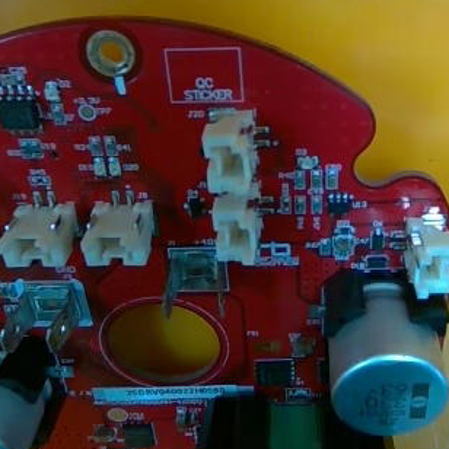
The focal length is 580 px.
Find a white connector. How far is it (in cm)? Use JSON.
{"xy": [429, 261], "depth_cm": 8.2}
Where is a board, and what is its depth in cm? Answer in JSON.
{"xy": [85, 115], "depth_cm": 8.1}
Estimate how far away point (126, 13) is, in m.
0.087
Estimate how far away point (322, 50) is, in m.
0.088
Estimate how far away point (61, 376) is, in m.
0.100
